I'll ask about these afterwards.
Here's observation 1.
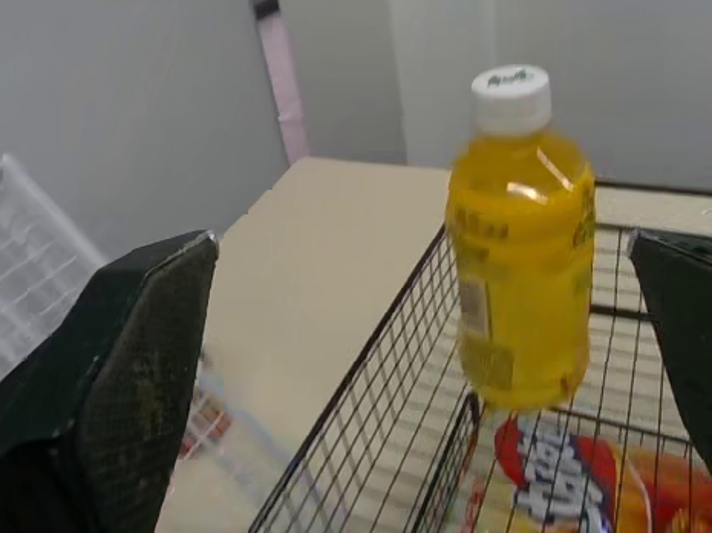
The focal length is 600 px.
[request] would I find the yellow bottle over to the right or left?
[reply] right
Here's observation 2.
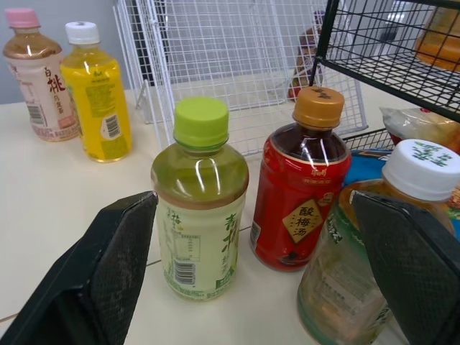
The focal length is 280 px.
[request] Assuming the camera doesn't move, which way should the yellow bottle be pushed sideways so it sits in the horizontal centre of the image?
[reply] right
